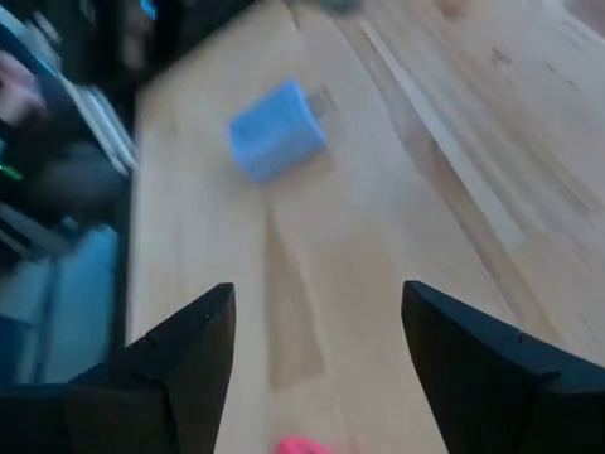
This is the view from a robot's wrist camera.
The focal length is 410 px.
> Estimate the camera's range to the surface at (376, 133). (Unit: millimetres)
~243 millimetres
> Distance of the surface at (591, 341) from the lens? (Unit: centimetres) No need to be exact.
~15 centimetres
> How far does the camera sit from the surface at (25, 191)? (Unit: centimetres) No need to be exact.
~52 centimetres
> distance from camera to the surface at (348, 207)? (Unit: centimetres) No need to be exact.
~23 centimetres
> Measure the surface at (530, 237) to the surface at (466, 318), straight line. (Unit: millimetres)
~110 millimetres
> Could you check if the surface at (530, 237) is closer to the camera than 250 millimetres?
yep
